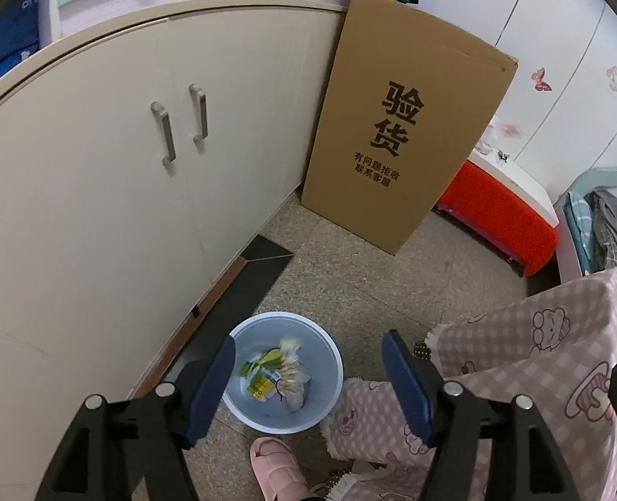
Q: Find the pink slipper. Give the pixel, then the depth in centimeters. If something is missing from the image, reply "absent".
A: (277, 471), 38.9 cm
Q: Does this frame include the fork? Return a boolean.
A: False
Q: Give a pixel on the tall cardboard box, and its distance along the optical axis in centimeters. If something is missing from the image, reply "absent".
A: (404, 132), 65.7 cm
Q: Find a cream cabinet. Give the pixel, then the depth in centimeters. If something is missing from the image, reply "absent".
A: (112, 188), 27.2 cm
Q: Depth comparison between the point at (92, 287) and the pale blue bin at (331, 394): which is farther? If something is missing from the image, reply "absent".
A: The pale blue bin at (331, 394).
